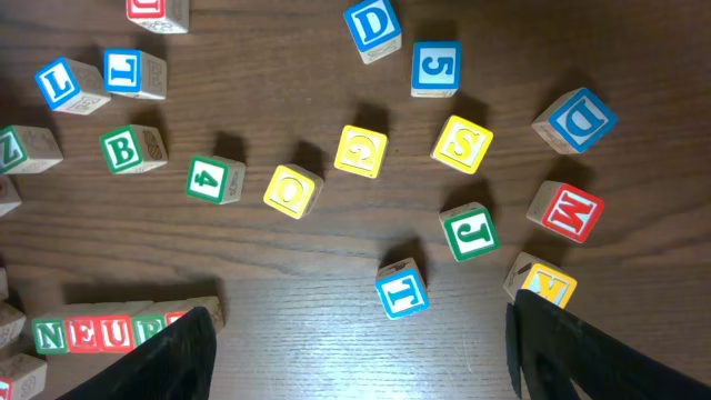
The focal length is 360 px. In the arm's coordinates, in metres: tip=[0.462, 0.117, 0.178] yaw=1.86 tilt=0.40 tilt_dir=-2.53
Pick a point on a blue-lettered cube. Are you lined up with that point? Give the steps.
Blue-lettered cube: pixel (371, 20)
Where the gripper would land: (385, 232)
Error right in the picture ≈ -0.008 m
Error up in the picture ≈ 0.143 m
Picture right, in the arm's axes = (cos(yaw), sin(yaw)) = (cos(1.86), sin(1.86)) = (-0.285, 0.958)
Picture up, in the arm's axes = (-sin(yaw), cos(yaw)) = (-0.958, -0.285)
Move = error right × picture right + error up × picture up = -0.008 × (-0.285, 0.958) + 0.143 × (-0.958, -0.285) = (-0.135, -0.048) m
Goal = tip + move = (0.462, 0.117) + (-0.135, -0.048) = (0.327, 0.069) m
Length of the move = √((-0.135)² + (-0.048)²) = 0.143 m
Lined up (within 0.02 m)? 0.143 ≥ 0.02, so no
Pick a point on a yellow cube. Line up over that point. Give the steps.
Yellow cube: pixel (363, 143)
Where the gripper would land: (385, 232)
Error right in the picture ≈ -0.013 m
Error up in the picture ≈ 0.063 m
Picture right, in the arm's axes = (cos(yaw), sin(yaw)) = (cos(1.86), sin(1.86)) = (-0.285, 0.958)
Picture up, in the arm's axes = (-sin(yaw), cos(yaw)) = (-0.958, -0.285)
Move = error right × picture right + error up × picture up = -0.013 × (-0.285, 0.958) + 0.063 × (-0.958, -0.285) = (-0.057, -0.030) m
Goal = tip + move = (0.462, 0.117) + (-0.057, -0.030) = (0.405, 0.087) m
Length of the move = √((-0.057)² + (-0.030)²) = 0.064 m
Lined up already (within 0.02 m)? 0.064 ≥ 0.02, so no
